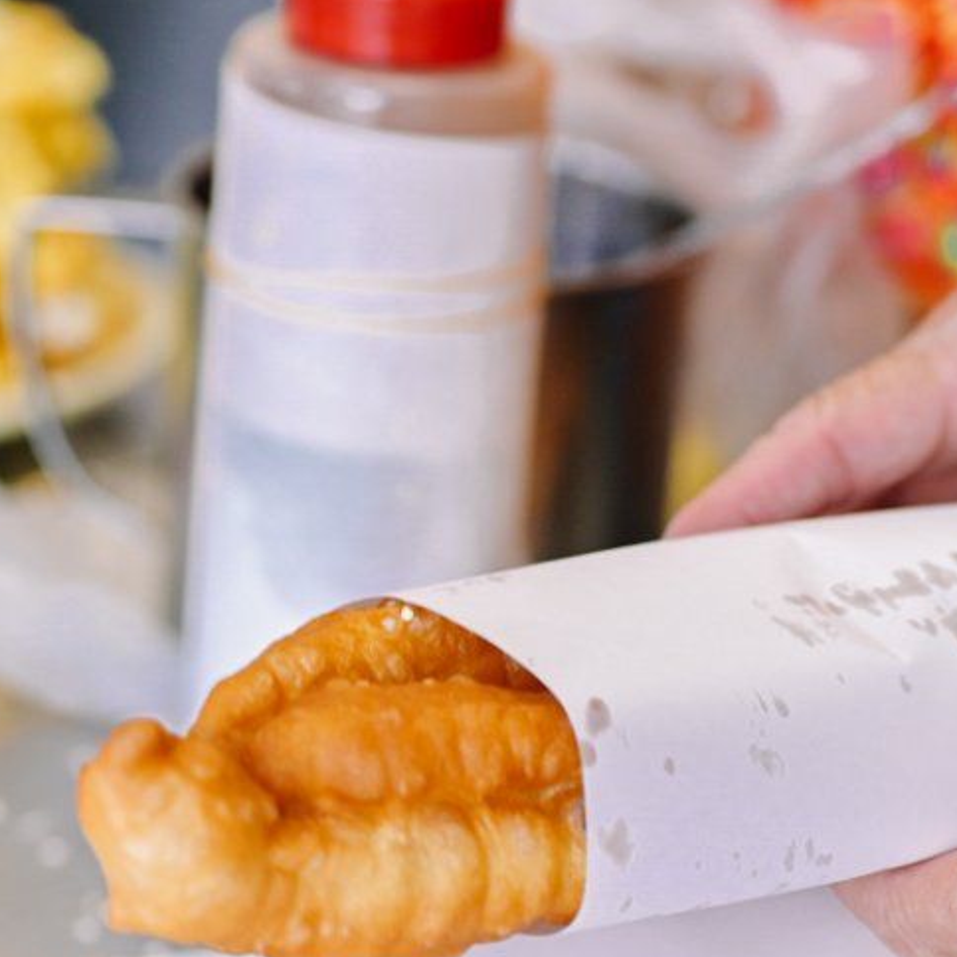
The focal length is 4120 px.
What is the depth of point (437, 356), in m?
0.85
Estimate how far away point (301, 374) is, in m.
0.85
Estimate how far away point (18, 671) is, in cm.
96.3
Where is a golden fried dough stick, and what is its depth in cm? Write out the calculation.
Pixel: (345, 801)
Endpoints: (91, 833), (578, 770)
Size in the image = sqrt((578 - 91)^2 + (833 - 770)^2) = 491 px
Physical size ≈ 7.9 cm
Distance = focal length * physical size / size in the image = 4120 * 7.9 / 491 = 66.3 cm
